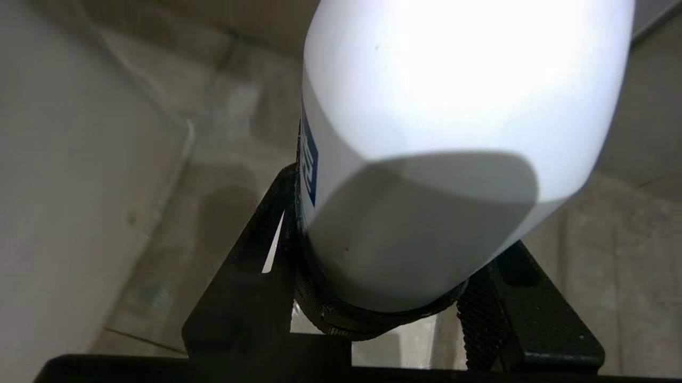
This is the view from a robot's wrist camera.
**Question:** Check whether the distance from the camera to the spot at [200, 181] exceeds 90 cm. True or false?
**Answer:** false

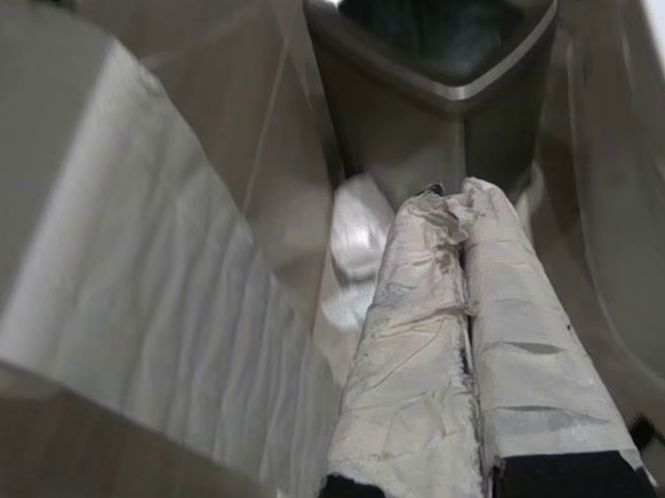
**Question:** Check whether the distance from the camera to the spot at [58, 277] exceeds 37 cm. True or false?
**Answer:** false

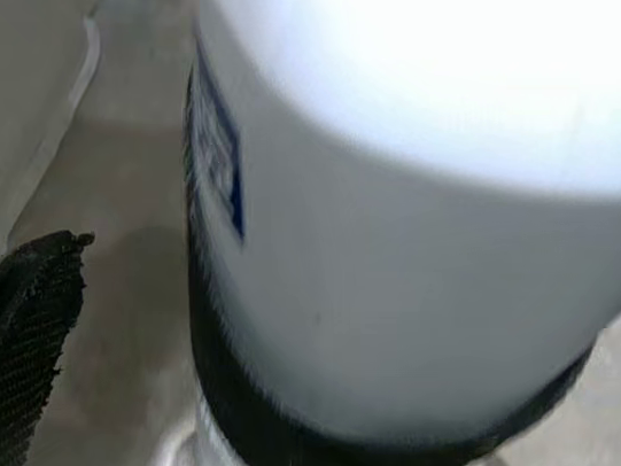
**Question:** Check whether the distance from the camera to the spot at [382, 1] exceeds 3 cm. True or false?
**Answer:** true

